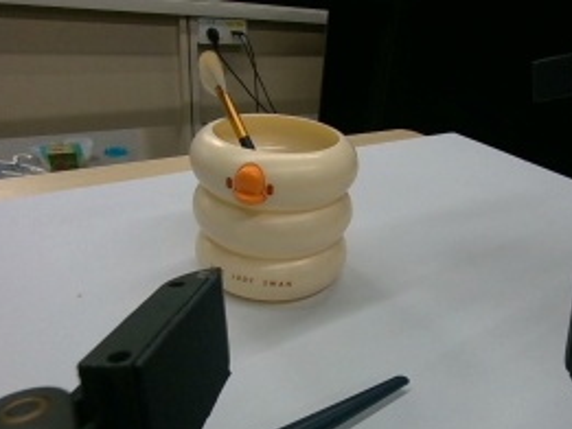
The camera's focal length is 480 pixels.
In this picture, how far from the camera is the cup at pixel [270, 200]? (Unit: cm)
26 cm
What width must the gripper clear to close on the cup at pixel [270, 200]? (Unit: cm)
10 cm
